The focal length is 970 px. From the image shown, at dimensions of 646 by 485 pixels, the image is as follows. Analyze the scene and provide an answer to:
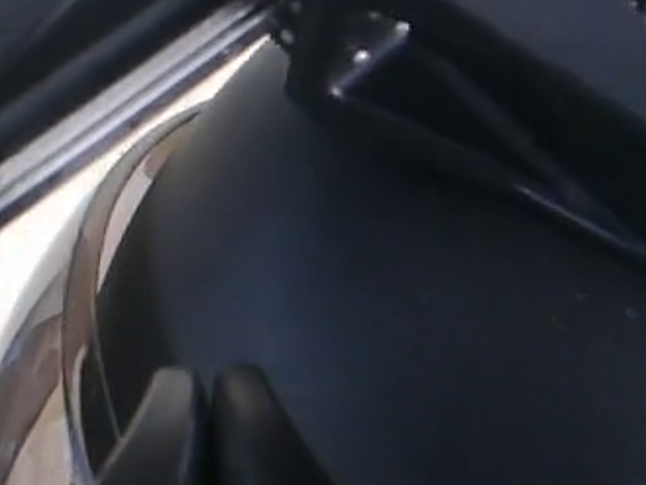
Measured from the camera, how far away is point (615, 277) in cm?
14.1

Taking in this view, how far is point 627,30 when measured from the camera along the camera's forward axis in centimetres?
11.6

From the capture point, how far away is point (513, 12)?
11.4 cm

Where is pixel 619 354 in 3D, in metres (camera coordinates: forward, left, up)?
(0.137, -0.039, -0.015)

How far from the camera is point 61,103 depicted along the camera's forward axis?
4.76 inches

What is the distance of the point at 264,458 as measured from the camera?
0.094 m

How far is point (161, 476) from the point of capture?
8.9 cm

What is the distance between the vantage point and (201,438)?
9.9 cm

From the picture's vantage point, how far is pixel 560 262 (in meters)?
0.143

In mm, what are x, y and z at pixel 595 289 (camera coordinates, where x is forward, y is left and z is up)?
(141, -37, -6)

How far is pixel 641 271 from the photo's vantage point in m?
0.140

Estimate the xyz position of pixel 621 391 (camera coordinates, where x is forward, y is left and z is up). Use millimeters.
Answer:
(135, -39, -19)
